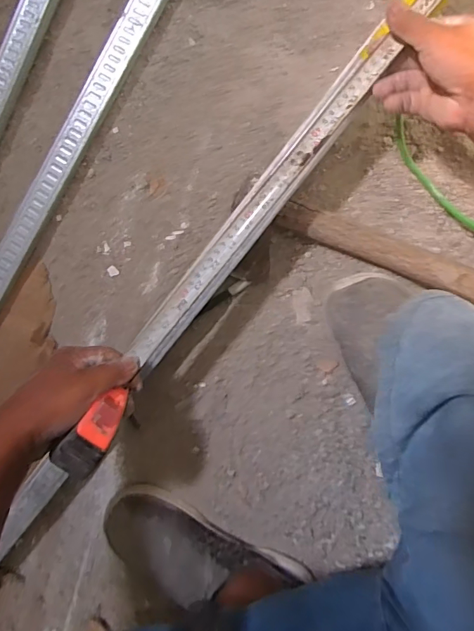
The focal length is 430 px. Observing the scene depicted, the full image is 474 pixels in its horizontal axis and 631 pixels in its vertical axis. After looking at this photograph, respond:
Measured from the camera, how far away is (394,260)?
48.3cm

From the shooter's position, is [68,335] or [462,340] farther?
[68,335]

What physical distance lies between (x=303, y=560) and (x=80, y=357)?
0.39 m

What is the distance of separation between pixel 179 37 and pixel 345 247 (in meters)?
0.30

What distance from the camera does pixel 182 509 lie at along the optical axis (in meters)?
0.61

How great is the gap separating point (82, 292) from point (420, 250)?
0.38m

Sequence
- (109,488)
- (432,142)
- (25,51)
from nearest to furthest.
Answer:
(25,51), (432,142), (109,488)

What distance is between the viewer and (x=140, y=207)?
0.49 metres

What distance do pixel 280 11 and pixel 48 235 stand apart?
14.84 inches

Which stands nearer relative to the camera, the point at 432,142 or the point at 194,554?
the point at 432,142

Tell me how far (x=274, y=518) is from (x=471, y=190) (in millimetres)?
440

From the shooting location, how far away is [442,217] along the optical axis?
49.4 centimetres

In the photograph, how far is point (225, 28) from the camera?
43.0 centimetres

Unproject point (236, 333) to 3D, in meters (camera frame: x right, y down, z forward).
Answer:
(-0.005, 0.008, 0.540)

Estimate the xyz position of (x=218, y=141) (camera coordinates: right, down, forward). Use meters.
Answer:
(-0.021, -0.210, 0.477)

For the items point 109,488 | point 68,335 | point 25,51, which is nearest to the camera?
point 25,51

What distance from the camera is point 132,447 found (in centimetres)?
57.7

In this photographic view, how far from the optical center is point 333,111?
1.276 ft

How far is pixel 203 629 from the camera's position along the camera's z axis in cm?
37.6

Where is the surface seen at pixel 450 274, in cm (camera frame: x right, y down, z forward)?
(20.8, -5.5, 48.0)

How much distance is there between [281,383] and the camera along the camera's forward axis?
1.834 ft

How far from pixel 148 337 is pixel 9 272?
0.678ft
